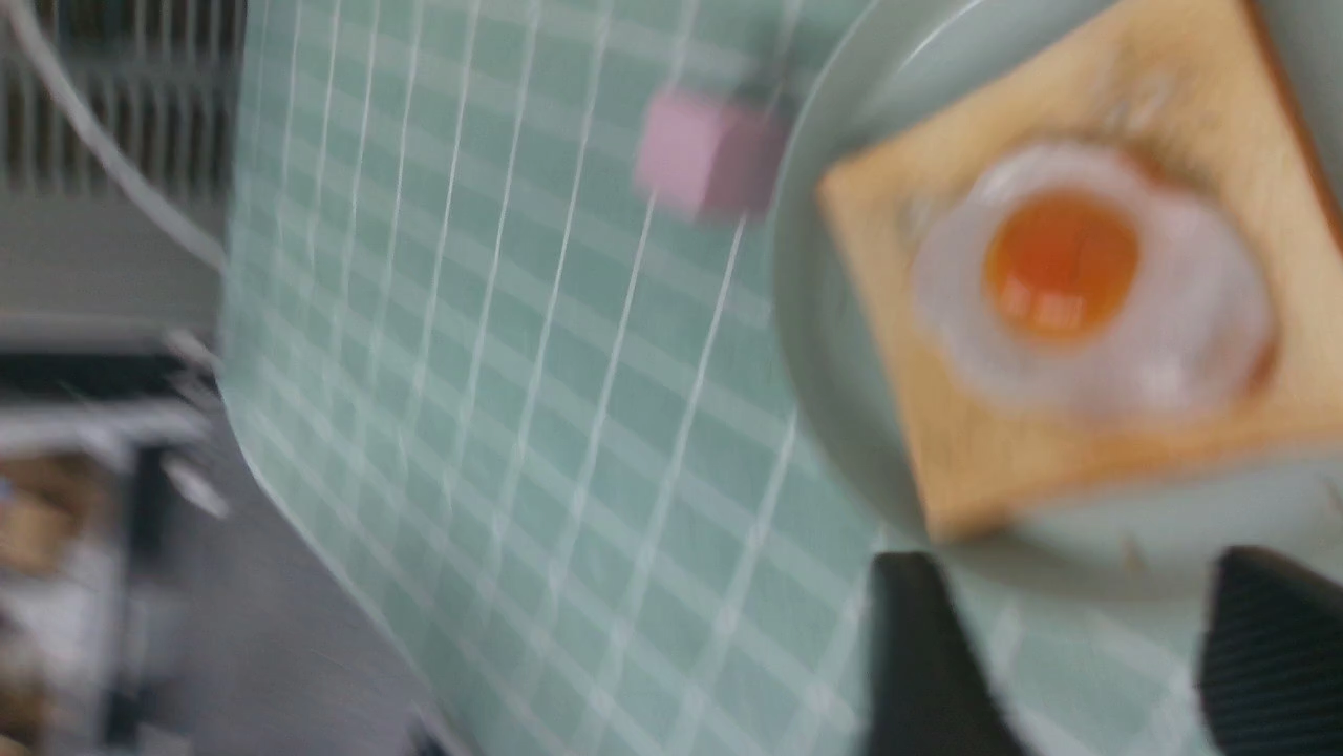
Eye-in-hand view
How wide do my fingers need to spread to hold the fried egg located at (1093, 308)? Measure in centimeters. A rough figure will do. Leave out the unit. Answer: 8
